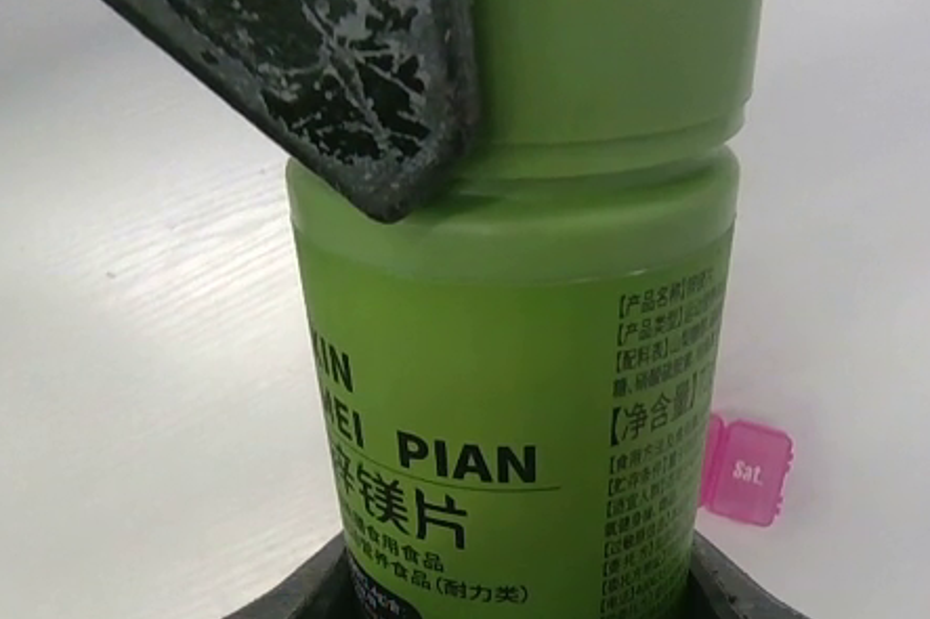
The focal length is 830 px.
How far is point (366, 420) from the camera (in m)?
0.09
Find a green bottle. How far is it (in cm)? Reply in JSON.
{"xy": [515, 340], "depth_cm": 7.5}
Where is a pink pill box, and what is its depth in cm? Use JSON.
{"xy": [748, 456], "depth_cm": 33.0}
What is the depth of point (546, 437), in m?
0.08
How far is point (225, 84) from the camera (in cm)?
6.2
